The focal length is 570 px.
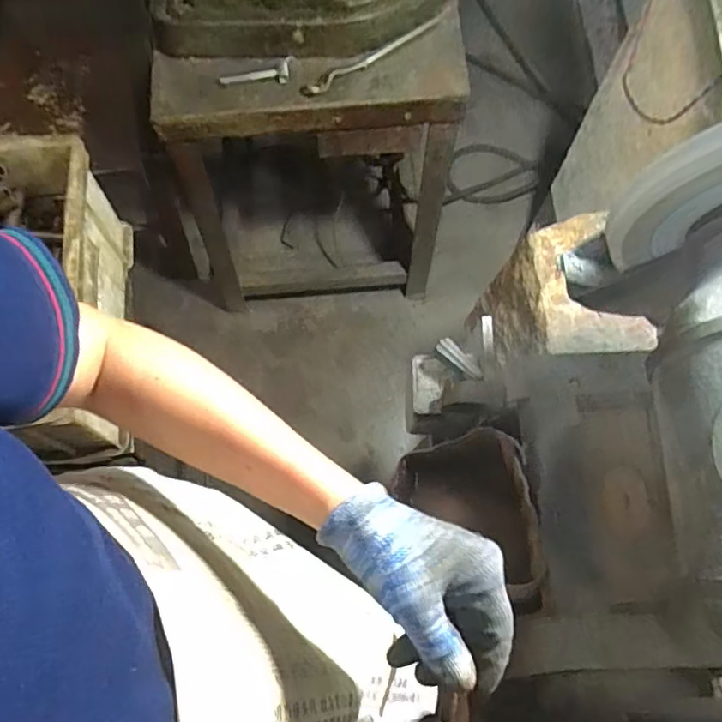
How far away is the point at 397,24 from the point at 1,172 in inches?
26.28

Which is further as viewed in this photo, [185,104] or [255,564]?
[185,104]

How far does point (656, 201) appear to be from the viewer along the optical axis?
464mm

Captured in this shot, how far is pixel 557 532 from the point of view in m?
0.573

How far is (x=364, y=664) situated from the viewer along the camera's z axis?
0.478m

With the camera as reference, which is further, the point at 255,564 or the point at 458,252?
the point at 458,252

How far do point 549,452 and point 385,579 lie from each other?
14.71 inches

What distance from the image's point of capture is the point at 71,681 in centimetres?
19.6

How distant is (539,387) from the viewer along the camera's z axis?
64.2 centimetres

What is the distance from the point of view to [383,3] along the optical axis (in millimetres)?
1018

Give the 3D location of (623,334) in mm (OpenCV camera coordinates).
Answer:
(350, -26, 802)

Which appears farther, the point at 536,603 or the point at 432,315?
the point at 432,315

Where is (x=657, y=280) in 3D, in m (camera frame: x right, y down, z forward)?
(0.268, -0.067, 0.556)

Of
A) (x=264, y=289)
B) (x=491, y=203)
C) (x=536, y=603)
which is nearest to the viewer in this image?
(x=536, y=603)

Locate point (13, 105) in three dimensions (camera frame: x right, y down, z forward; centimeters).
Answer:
(-77.7, -55.3, 132.0)

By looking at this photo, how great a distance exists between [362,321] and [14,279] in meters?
1.290

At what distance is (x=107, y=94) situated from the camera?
121.8cm

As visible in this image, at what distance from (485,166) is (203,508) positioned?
1588mm

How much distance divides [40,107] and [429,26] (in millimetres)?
854

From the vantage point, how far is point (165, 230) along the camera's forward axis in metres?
1.436

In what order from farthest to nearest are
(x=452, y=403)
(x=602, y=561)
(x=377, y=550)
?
(x=452, y=403), (x=602, y=561), (x=377, y=550)

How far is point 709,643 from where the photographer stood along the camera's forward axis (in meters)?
0.502

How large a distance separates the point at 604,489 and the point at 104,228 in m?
0.660
